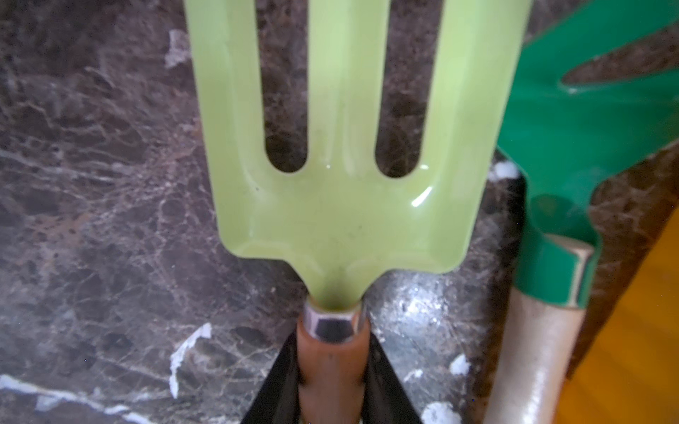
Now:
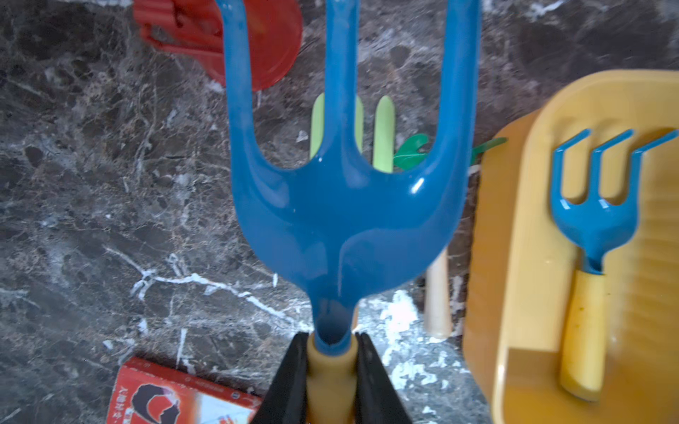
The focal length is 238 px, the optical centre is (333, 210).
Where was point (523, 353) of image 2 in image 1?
out of view
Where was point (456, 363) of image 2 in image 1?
out of view
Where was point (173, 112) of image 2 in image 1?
out of view
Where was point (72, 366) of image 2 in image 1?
out of view
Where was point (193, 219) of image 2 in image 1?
out of view
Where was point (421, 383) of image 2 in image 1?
out of view
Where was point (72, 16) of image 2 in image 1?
out of view
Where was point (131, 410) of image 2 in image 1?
out of view
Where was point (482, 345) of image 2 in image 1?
out of view
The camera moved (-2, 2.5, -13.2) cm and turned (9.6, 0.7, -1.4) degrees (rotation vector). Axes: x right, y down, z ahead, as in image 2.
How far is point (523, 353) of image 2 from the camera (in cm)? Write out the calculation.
Same point in image 1: out of view, so can't triangulate
Depth by eye ≈ 21.7 cm
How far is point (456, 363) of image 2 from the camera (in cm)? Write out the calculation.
Same point in image 1: out of view, so can't triangulate
Depth by eye ≈ 22.5 cm
